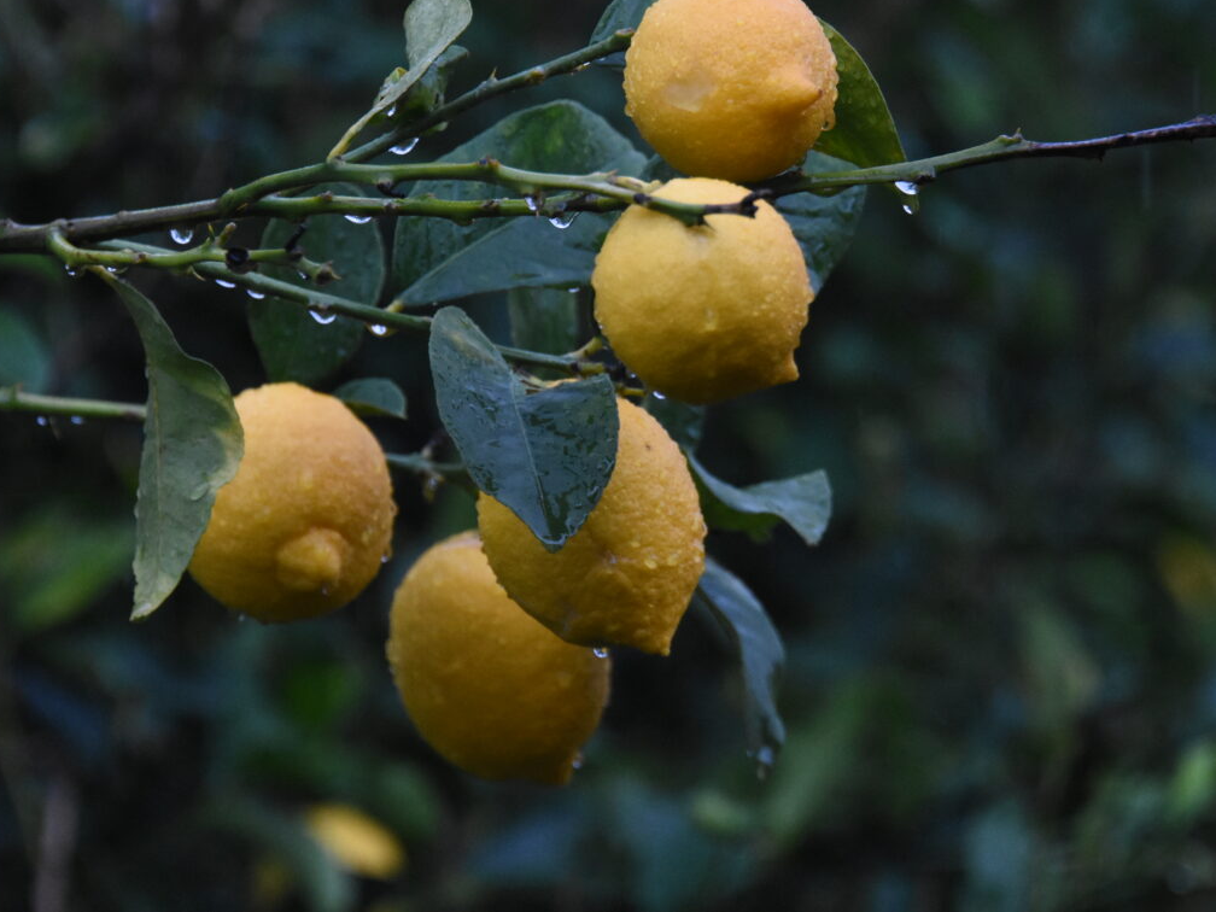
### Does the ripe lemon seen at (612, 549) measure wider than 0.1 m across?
no

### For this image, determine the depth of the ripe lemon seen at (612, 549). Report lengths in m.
0.625

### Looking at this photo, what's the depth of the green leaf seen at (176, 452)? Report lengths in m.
0.643

